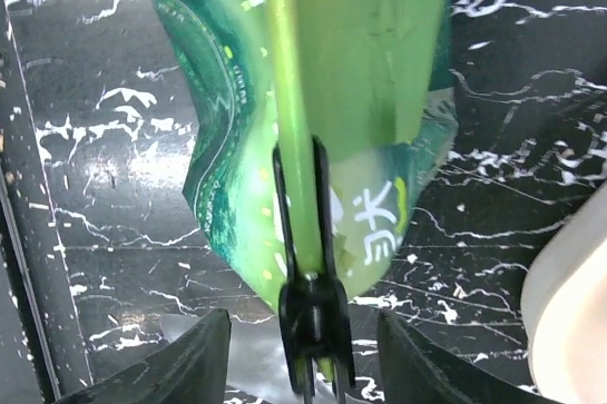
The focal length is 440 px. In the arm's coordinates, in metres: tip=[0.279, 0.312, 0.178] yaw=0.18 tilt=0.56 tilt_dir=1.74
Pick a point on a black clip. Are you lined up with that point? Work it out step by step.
Black clip: pixel (315, 329)
Spot straight below the gripper: (306, 321)
Gap right in the image ≈ 0.003 m
Gap up in the image ≈ 0.007 m
Image right, in the arm's axes = (cos(yaw), sin(yaw)) = (cos(0.18), sin(0.18)) = (0.984, 0.179)
Image up, in the arm's axes = (-sin(yaw), cos(yaw)) = (-0.179, 0.984)
Move = gap right × image right + gap up × image up = 0.003 × (0.984, 0.179) + 0.007 × (-0.179, 0.984) = (0.002, 0.007) m
New position = tip + move = (0.279, 0.312) + (0.002, 0.007) = (0.281, 0.319) m
Distance to move = √(0.002² + 0.007²) = 0.007 m
Lined up (within 0.02 m)? 0.007 < 0.02, so yes
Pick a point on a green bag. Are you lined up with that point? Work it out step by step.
Green bag: pixel (372, 49)
Spot straight below the gripper: (306, 321)
Gap right in the image ≈ 0.022 m
Gap up in the image ≈ 0.087 m
Image right, in the arm's axes = (cos(yaw), sin(yaw)) = (cos(0.18), sin(0.18)) = (0.984, 0.179)
Image up, in the arm's axes = (-sin(yaw), cos(yaw)) = (-0.179, 0.984)
Move = gap right × image right + gap up × image up = 0.022 × (0.984, 0.179) + 0.087 × (-0.179, 0.984) = (0.006, 0.090) m
New position = tip + move = (0.279, 0.312) + (0.006, 0.090) = (0.285, 0.402) m
Distance to move = √(0.006² + 0.090²) = 0.090 m
Lined up (within 0.02 m)? 0.090 ≥ 0.02, so no
